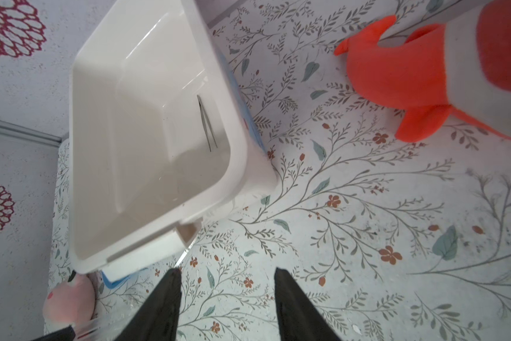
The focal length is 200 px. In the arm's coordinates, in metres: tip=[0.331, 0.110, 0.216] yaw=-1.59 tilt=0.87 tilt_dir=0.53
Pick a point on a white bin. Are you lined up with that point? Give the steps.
White bin: at (168, 48)
Spot straight below the gripper: (305, 241)
Gap right in the image ≈ -0.182 m
Gap up in the image ≈ 0.299 m
Image right, in the arm's axes = (cos(yaw), sin(yaw)) = (cos(-1.59), sin(-1.59)) = (-0.019, -1.000)
Image up, in the arm's axes = (-sin(yaw), cos(yaw)) = (1.000, -0.019)
Move = gap right × image right + gap up × image up = -0.182 × (-0.019, -1.000) + 0.299 × (1.000, -0.019) = (0.302, 0.176) m
Goal = tip + move = (0.331, 0.110) + (0.302, 0.176) = (0.633, 0.286) m
Length of the move = √(0.302² + 0.176²) = 0.350 m
Lined up (within 0.02 m)? 0.350 ≥ 0.02, so no
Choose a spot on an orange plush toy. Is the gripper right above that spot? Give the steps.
Orange plush toy: at (444, 74)
Spot straight below the gripper: (305, 241)
Gap right in the image ≈ 0.138 m
Gap up in the image ≈ 0.139 m
Image right, in the arm's axes = (cos(yaw), sin(yaw)) = (cos(-1.59), sin(-1.59)) = (-0.019, -1.000)
Image up, in the arm's axes = (-sin(yaw), cos(yaw)) = (1.000, -0.019)
Move = gap right × image right + gap up × image up = 0.138 × (-0.019, -1.000) + 0.139 × (1.000, -0.019) = (0.136, -0.141) m
Goal = tip + move = (0.331, 0.110) + (0.136, -0.141) = (0.467, -0.031) m
Length of the move = √(0.136² + (-0.141)²) = 0.196 m
Lined up (within 0.02 m)? 0.196 ≥ 0.02, so no
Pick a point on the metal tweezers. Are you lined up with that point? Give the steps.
Metal tweezers: at (203, 111)
Spot straight below the gripper: (305, 241)
Gap right in the image ≈ -0.167 m
Gap up in the image ≈ 0.220 m
Image right, in the arm's axes = (cos(yaw), sin(yaw)) = (cos(-1.59), sin(-1.59)) = (-0.019, -1.000)
Image up, in the arm's axes = (-sin(yaw), cos(yaw)) = (1.000, -0.019)
Move = gap right × image right + gap up × image up = -0.167 × (-0.019, -1.000) + 0.220 × (1.000, -0.019) = (0.223, 0.163) m
Goal = tip + move = (0.331, 0.110) + (0.223, 0.163) = (0.554, 0.273) m
Length of the move = √(0.223² + 0.163²) = 0.276 m
Lined up (within 0.02 m)? 0.276 ≥ 0.02, so no
